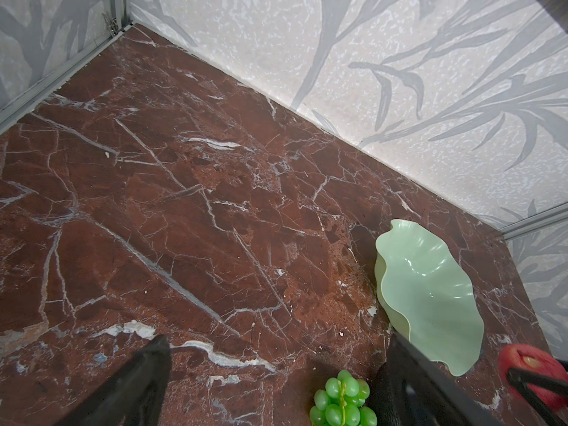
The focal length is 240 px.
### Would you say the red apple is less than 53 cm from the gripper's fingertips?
Yes

